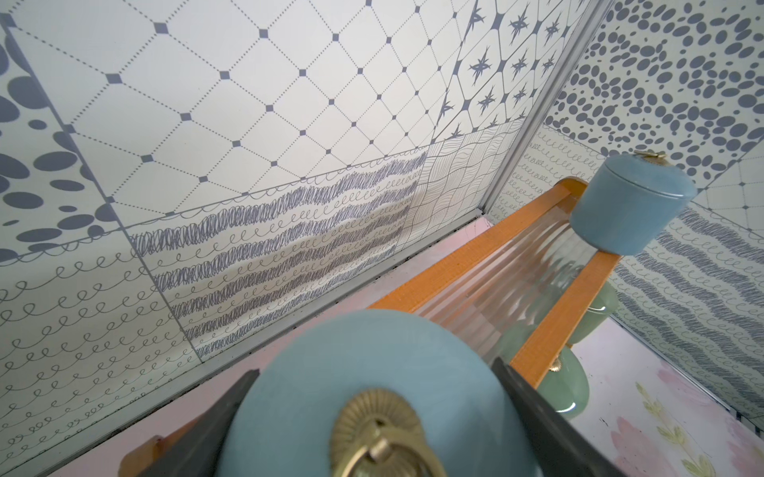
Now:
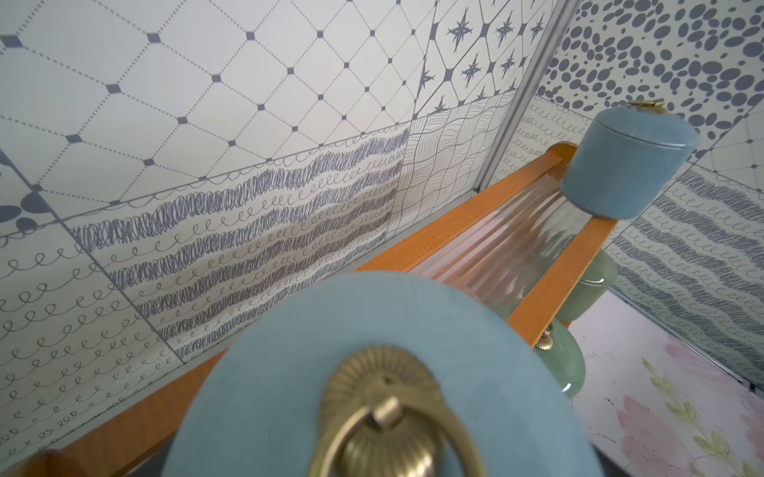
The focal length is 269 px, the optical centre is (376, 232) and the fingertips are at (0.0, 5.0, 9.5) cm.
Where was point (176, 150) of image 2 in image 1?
[227, 169]
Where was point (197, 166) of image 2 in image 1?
[242, 183]
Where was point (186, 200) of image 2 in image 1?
[228, 212]
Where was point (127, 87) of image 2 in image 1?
[197, 115]
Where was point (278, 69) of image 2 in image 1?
[321, 100]
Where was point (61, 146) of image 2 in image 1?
[136, 164]
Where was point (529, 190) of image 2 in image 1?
[540, 221]
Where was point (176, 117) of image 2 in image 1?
[231, 140]
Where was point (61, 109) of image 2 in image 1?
[141, 133]
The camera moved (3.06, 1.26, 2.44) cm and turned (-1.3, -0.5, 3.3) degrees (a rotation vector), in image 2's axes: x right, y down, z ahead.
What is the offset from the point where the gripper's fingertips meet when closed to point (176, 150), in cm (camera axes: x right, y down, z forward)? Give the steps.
Match in image 1: (227, 169)
Lens distortion: small
Corrected for the turn = (227, 169) rotated by (1.3, 0.5, -3.3) degrees = (226, 171)
Disparity in x = 226 − 176 = 50 px
Pixels from centre = 226 − 376 = -150 px
Depth = (focal length × move right − pixels from centre × move ahead) / disparity = (269 × 3.06 − (-150) × 2.44) / 50 = (823.14 − (-366)) / 50 = 1189.14 / 50 = 23.8 cm
Right of the camera ≈ -17.7 cm
Down from the camera ≈ -6.8 cm
Offset = (right, down, depth) − fingertips = (-17.7, -6.8, 23.8) − (0.0, 5.0, 9.5) = (-17.7, -11.8, 14.3) cm
If I closed now, would that point be between the fingertips? no
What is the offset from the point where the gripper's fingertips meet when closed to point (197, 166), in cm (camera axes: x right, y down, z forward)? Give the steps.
Match in image 1: (242, 183)
Lens distortion: small
Corrected for the turn = (242, 183) rotated by (1.3, 0.5, -3.3) degrees = (242, 185)
Disparity in x = 242 − 197 = 45 px
Pixels from centre = 242 − 376 = -134 px
Depth = (focal length × move right − pixels from centre × move ahead) / disparity = (269 × 3.06 − (-134) × 2.44) / 45 = (823.14 − (-326.96)) / 45 = 1150.1 / 45 = 25.6 cm
Right of the camera ≈ -17.1 cm
Down from the camera ≈ -5.9 cm
Offset = (right, down, depth) − fingertips = (-17.1, -5.9, 25.6) − (0.0, 5.0, 9.5) = (-17.1, -10.9, 16.1) cm
If I closed now, would that point be between the fingertips? no
